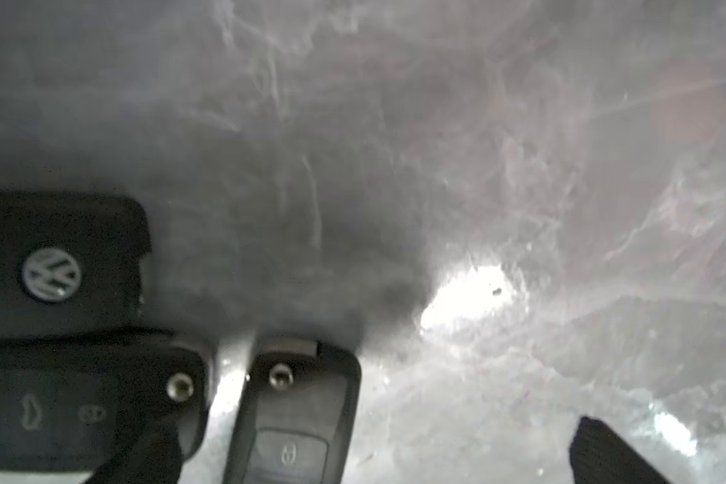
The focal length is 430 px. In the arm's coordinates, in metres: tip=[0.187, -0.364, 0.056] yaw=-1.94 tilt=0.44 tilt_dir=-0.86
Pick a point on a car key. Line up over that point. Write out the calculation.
Car key: pixel (304, 378)
Going straight down, the gripper lands at: (362, 373)
Gap right in the picture ~ -0.016 m
Gap up in the picture ~ 0.001 m
Picture right, in the arm's axes = (cos(yaw), sin(yaw)) = (cos(-1.94), sin(-1.94)) = (-0.361, -0.933)
Picture up, in the arm's axes = (-sin(yaw), cos(yaw)) = (0.933, -0.361)
Move = gap right * picture right + gap up * picture up = -0.016 * (-0.361, -0.933) + 0.001 * (0.933, -0.361) = (0.007, 0.015) m
Goal = tip + move = (0.187, -0.364) + (0.007, 0.015) = (0.194, -0.349) m
Distance to move = sqrt(0.007**2 + 0.015**2) = 0.017 m
Already lined up (within 0.02 m)? 0.017 < 0.02, so yes
